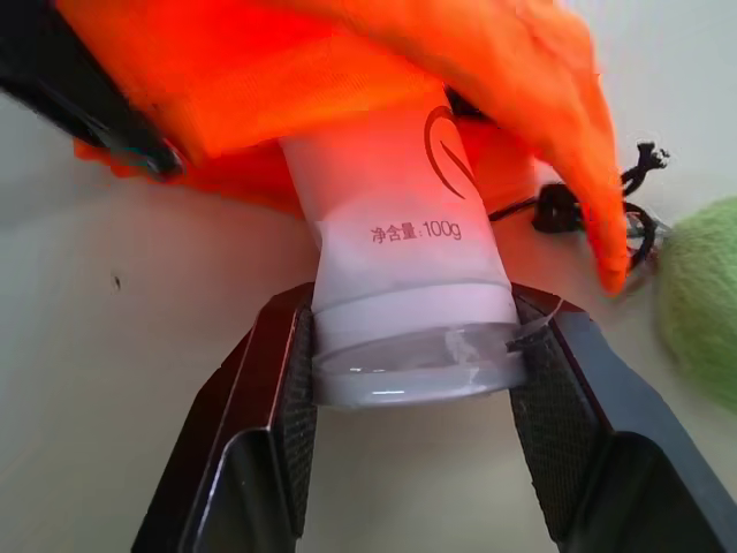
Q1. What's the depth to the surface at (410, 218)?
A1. 84 mm.

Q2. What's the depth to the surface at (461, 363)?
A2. 72 mm.

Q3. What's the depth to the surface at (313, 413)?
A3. 78 mm.

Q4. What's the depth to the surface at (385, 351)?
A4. 73 mm.

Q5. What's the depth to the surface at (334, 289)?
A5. 81 mm.

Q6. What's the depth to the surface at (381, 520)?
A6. 80 mm.

